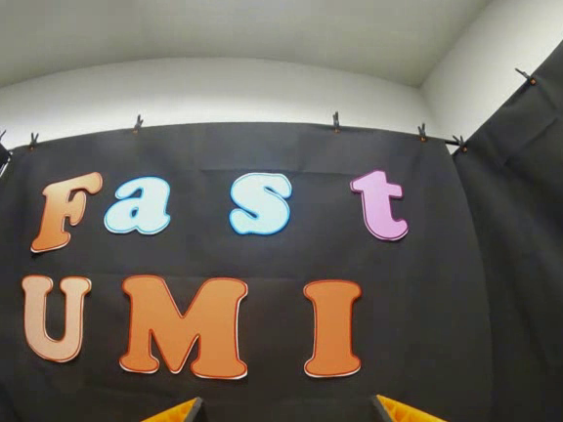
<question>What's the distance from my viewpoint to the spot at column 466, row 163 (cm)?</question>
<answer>approximately 110.5 cm</answer>
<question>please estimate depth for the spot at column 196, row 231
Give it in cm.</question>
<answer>approximately 90.2 cm</answer>
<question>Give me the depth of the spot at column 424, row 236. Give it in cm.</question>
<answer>approximately 94.3 cm</answer>
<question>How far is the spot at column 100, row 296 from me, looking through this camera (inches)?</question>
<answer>approximately 30.5 in</answer>
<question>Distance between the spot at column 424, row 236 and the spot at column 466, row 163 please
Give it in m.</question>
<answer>approximately 0.450 m</answer>
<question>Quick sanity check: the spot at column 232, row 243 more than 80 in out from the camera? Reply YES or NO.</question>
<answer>NO</answer>
